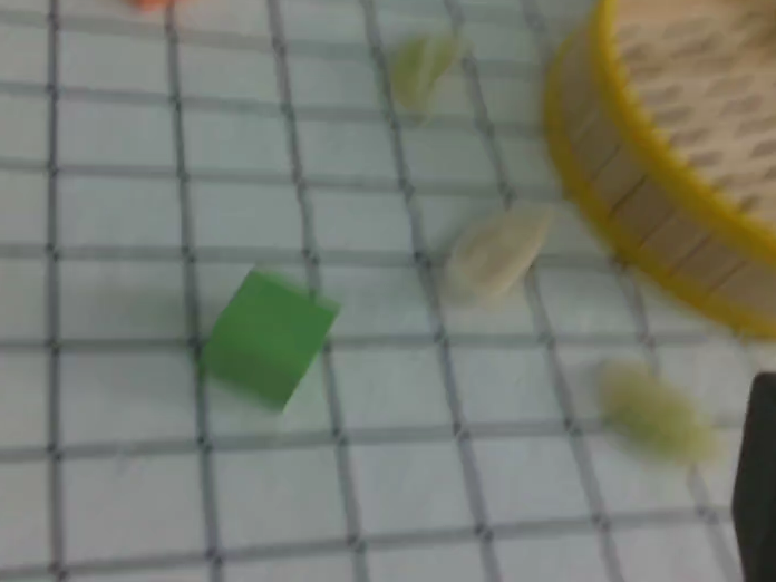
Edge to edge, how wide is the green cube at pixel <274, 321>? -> 0.035 m
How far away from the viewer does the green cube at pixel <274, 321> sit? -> 0.341 m
